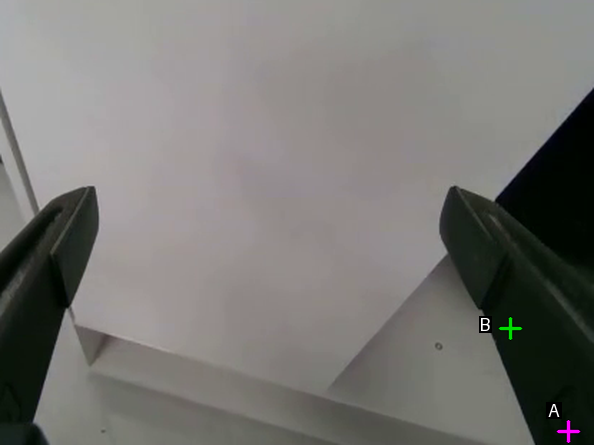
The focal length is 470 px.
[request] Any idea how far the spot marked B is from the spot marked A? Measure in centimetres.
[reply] 2.2 centimetres.
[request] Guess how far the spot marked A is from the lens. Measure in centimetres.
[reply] 8.3 centimetres.
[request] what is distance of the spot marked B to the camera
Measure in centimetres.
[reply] 10.1 centimetres.
